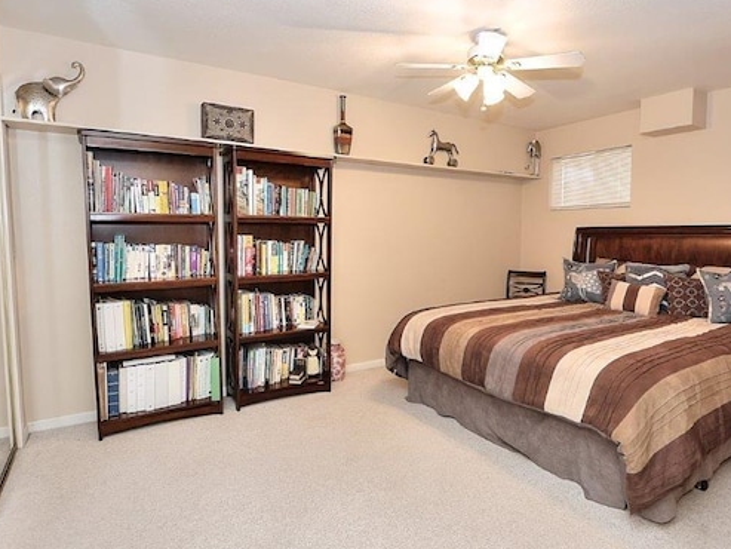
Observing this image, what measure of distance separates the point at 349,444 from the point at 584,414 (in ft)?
4.46

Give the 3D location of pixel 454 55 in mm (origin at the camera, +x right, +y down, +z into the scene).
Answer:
(576, -1413, 2955)

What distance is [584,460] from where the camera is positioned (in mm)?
2240

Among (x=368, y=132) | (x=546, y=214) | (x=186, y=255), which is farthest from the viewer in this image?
(x=546, y=214)

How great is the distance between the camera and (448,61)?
308 cm

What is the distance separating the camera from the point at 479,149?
183 inches

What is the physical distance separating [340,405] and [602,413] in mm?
1893

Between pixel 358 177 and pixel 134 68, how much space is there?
1791 millimetres

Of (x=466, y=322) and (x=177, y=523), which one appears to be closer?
(x=177, y=523)

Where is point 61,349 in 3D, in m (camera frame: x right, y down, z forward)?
(-1.92, 0.47, 3.14)

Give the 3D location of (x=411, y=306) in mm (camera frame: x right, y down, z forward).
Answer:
(446, 301, 4485)

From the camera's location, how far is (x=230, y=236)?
3348 mm

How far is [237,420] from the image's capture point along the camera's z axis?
3.21 meters

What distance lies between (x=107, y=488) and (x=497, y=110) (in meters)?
4.00

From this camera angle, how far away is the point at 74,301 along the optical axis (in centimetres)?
314

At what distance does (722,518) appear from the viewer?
202 cm

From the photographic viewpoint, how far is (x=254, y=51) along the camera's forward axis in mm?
3038

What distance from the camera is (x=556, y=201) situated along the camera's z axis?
481 centimetres

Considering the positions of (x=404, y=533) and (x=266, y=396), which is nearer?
(x=404, y=533)

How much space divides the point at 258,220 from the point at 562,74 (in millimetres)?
2386

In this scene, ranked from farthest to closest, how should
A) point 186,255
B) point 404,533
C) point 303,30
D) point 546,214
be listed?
point 546,214, point 186,255, point 303,30, point 404,533

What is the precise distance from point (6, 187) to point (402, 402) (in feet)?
9.11

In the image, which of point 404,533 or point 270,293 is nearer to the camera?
point 404,533
